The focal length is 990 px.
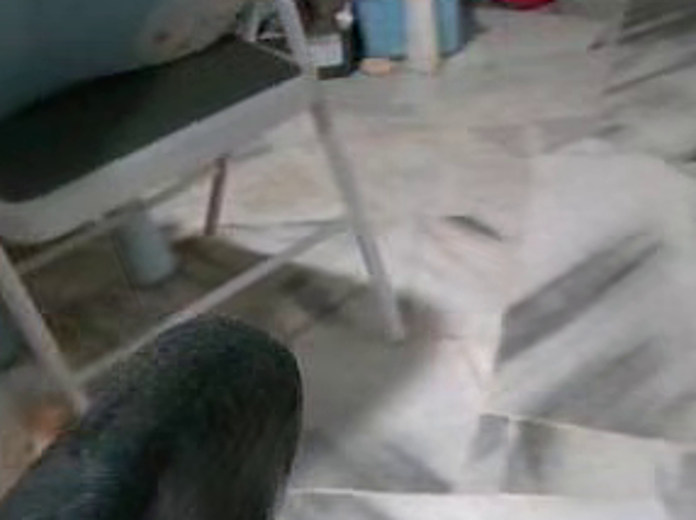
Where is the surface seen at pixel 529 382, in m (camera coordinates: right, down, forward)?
(0.220, 0.150, 1.174)

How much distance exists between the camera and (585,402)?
3.715ft

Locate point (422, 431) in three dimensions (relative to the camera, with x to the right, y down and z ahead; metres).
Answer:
(0.086, 0.199, 1.131)

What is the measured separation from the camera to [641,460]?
1046 millimetres

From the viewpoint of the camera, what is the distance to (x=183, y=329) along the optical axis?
0.344ft

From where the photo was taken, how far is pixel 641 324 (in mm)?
1232

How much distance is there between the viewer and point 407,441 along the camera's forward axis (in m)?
1.123

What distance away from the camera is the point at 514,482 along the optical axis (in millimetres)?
1048

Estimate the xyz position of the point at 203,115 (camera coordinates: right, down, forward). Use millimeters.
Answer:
(-138, -140, 1021)

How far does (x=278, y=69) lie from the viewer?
1093 millimetres

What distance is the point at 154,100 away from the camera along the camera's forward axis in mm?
1041

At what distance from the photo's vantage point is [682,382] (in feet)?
3.722
